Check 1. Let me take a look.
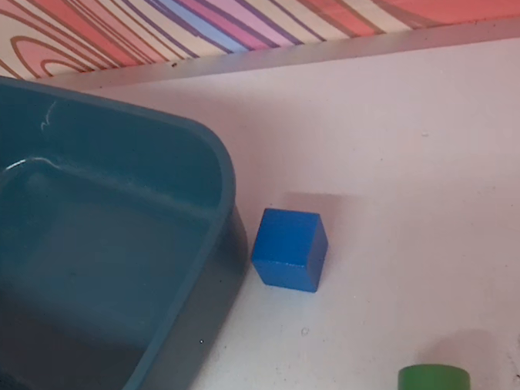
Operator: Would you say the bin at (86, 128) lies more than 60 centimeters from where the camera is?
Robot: No
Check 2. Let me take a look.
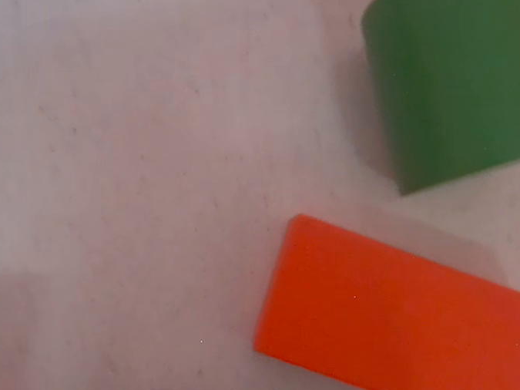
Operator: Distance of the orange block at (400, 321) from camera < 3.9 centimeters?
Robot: No
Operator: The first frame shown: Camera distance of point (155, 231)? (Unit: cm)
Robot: The depth is 33.0 centimeters.
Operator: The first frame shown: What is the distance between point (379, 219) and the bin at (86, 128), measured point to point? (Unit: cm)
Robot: About 18.7 centimeters.
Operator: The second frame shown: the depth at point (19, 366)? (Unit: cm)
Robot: Depth: 10.1 centimeters.
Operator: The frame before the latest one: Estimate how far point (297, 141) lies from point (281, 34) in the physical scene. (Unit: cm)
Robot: Around 10.4 centimeters.
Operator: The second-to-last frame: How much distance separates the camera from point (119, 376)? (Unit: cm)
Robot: 28.1 centimeters from the camera.
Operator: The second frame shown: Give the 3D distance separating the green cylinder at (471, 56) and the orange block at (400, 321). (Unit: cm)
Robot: roughly 4.2 centimeters
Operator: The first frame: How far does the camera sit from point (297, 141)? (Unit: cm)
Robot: The depth is 33.8 centimeters.
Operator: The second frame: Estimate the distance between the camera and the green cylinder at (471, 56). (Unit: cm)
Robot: The depth is 8.4 centimeters.
